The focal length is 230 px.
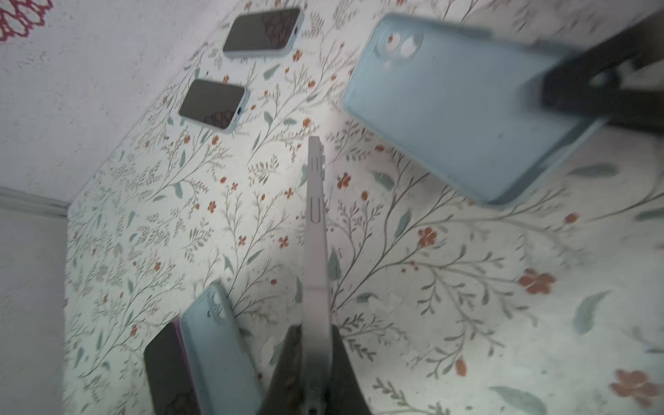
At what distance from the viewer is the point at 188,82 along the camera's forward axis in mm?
456

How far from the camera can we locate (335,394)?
0.207ft

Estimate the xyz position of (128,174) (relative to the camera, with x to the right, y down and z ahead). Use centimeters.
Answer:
(-37.0, -6.0, 47.2)

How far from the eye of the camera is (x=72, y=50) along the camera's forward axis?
42.3cm

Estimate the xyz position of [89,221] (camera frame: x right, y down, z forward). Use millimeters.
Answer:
(-475, 32, 497)

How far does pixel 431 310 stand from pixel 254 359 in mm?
181

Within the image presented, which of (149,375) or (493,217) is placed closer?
(493,217)

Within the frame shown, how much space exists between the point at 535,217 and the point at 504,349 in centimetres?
9.1

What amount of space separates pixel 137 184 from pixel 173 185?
112 millimetres

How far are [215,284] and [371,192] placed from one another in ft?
0.713

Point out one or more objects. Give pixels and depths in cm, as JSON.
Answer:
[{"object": "bare phone", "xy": [315, 230], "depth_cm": 8.4}]

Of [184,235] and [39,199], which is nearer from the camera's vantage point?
[184,235]

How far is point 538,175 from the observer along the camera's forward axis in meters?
0.115

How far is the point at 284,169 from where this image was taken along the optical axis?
29.2 centimetres

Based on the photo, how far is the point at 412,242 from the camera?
0.674 feet

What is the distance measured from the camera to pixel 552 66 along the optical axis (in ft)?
0.356

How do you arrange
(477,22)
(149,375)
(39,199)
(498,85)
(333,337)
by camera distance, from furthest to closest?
(39,199) → (149,375) → (477,22) → (498,85) → (333,337)

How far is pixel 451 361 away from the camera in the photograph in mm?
173
